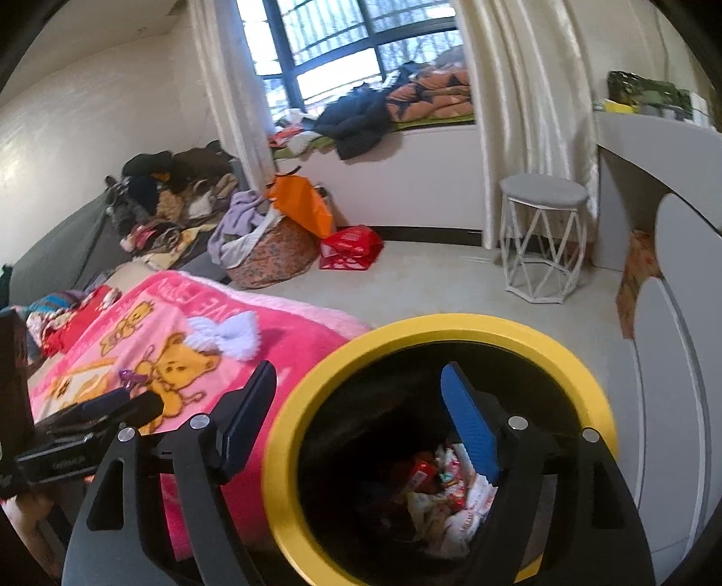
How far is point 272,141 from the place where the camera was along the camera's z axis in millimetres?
1665

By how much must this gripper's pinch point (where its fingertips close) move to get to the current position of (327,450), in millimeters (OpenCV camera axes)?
(-31, 107, 100)

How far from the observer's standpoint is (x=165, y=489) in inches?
6.71

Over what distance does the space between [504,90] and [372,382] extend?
3.670 ft

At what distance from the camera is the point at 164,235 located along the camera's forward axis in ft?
4.491

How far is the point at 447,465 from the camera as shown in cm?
31.0

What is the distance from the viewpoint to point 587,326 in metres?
0.750

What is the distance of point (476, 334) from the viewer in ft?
0.803

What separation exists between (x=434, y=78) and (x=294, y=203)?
98.2 cm

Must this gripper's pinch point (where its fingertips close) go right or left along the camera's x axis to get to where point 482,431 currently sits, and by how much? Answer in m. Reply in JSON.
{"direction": "right", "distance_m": 0.038}

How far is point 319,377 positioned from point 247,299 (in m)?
0.260

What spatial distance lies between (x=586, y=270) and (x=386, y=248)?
1.101m

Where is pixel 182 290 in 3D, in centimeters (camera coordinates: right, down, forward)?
(-36.1, -1.2, 48.3)

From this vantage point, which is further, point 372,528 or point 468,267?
point 468,267

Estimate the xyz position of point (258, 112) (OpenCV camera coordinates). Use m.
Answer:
(-0.693, -1.261, 1.503)

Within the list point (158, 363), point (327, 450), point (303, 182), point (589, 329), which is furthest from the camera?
point (303, 182)

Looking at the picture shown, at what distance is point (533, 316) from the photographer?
88.1 centimetres

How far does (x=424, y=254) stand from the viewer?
1429mm

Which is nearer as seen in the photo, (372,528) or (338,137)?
(372,528)

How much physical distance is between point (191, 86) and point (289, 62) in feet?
2.957

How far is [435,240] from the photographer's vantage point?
4.881ft

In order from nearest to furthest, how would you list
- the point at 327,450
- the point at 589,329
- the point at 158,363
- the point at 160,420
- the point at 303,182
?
the point at 327,450 < the point at 160,420 < the point at 158,363 < the point at 589,329 < the point at 303,182

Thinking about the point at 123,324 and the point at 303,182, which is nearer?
the point at 123,324

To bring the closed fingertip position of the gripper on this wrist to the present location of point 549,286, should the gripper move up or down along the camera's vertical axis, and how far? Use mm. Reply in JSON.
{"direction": "up", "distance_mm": 74}

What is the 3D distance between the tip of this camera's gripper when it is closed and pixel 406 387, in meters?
0.169

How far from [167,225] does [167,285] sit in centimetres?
112.8

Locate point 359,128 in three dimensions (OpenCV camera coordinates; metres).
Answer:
(0.000, -0.852, 1.222)
